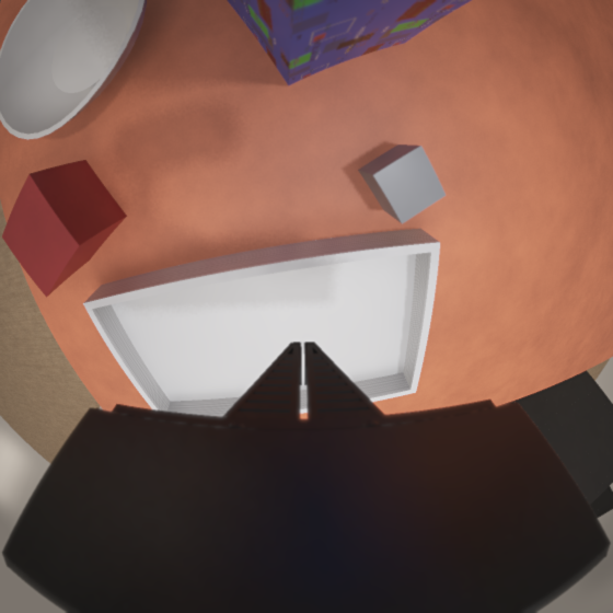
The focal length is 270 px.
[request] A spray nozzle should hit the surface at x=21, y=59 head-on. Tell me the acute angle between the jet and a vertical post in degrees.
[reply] 56 deg
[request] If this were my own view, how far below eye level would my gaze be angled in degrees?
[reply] 57 deg
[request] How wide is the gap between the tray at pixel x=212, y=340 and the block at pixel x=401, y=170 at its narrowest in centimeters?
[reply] 1.3 centimetres
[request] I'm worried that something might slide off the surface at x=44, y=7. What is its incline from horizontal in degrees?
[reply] 60 deg
